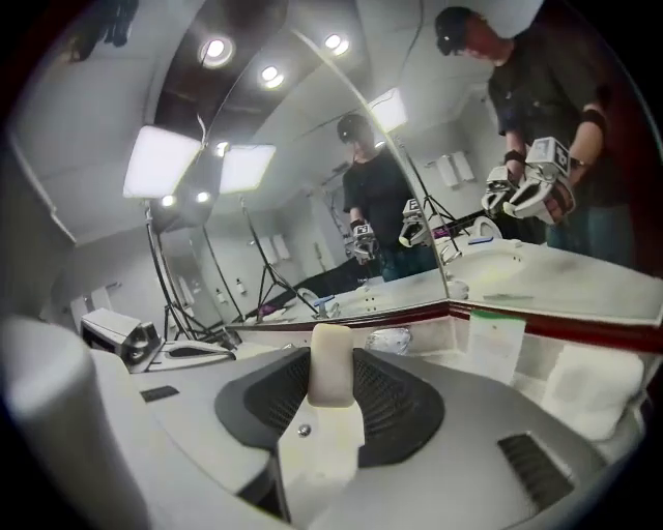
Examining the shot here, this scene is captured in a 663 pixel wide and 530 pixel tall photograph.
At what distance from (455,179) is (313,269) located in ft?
7.280

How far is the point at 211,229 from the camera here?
4.775ft

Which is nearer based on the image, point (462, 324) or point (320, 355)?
point (320, 355)

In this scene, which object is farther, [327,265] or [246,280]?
[327,265]

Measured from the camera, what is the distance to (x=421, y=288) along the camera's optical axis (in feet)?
2.218

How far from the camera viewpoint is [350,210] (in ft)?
3.163

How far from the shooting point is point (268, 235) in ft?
6.628

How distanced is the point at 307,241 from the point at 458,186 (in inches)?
82.66

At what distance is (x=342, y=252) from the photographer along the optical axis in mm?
2369

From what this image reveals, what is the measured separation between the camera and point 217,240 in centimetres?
147.8

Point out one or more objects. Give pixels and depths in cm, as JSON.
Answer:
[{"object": "soap", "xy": [335, 365], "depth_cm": 9.9}]

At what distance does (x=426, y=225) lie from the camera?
0.256 metres

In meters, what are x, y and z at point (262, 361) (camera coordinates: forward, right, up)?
(0.076, -0.040, -0.053)

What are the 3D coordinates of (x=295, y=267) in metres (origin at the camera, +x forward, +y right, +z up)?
(2.257, -0.554, 0.000)

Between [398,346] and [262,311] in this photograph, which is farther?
[262,311]

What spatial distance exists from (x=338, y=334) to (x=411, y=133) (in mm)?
2409

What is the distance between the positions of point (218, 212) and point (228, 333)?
55.49 inches

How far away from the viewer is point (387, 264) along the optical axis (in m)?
0.971
